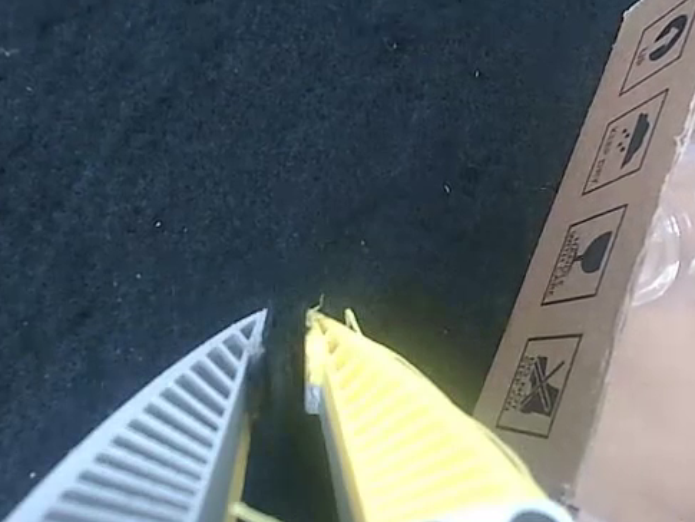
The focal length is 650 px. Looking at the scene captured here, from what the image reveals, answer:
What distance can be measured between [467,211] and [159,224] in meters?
0.078

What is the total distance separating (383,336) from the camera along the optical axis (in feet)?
0.526

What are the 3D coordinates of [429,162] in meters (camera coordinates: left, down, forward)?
(-0.021, -0.026, 0.170)

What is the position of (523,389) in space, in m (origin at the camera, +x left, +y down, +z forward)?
(-0.039, 0.028, 0.144)

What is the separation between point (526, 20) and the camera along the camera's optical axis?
183mm

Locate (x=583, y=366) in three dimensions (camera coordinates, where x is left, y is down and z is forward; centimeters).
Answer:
(-4.5, 2.0, 12.7)

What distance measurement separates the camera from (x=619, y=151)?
0.501 feet

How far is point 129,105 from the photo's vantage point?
15.2cm

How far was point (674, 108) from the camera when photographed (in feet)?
0.452

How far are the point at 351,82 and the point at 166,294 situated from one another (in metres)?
0.071

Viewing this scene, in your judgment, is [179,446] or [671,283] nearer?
[179,446]

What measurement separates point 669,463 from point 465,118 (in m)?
0.108

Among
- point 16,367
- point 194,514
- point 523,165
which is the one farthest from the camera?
point 523,165

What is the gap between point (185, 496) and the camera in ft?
0.282

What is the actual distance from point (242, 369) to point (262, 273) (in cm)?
4.4

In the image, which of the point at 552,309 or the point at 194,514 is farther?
the point at 552,309

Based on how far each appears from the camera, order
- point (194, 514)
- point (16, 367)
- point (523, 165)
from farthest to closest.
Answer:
1. point (523, 165)
2. point (16, 367)
3. point (194, 514)

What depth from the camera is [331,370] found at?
0.382ft

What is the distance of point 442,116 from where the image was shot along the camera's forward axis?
172 millimetres

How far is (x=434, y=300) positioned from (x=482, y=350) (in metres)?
0.018

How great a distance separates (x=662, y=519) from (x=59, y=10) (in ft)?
0.646

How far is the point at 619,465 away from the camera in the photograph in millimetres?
174

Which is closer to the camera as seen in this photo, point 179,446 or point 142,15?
point 179,446
